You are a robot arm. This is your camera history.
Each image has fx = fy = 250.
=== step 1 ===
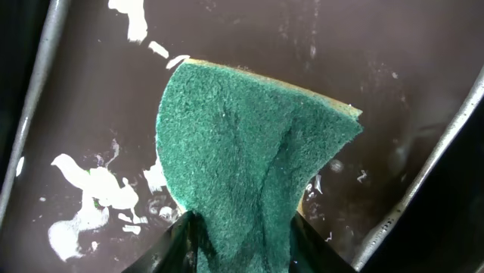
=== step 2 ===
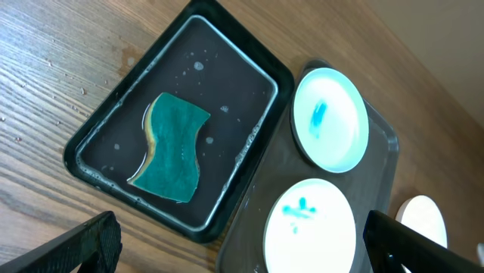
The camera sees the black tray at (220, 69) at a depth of 348 millimeters.
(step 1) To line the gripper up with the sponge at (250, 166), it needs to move 4 millimeters right.
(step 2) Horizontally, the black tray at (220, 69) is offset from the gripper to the left.
